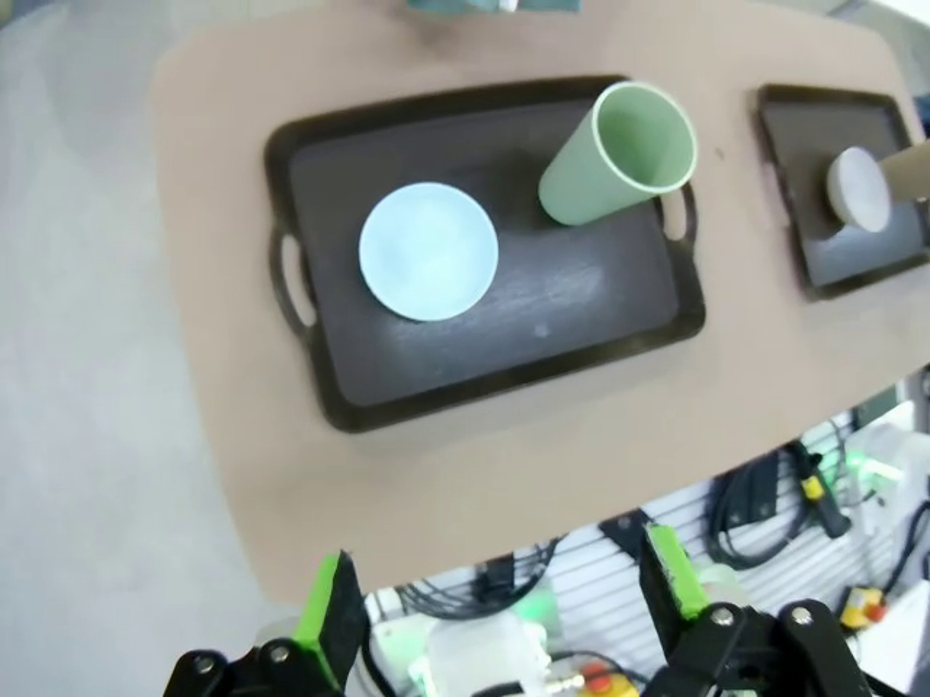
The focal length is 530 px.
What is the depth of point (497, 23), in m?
0.497
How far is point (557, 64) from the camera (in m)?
0.518
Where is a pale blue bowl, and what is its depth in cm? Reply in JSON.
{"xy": [427, 247], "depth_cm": 45.1}
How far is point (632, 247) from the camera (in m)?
0.542
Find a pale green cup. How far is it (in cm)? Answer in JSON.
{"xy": [612, 174], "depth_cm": 35.6}
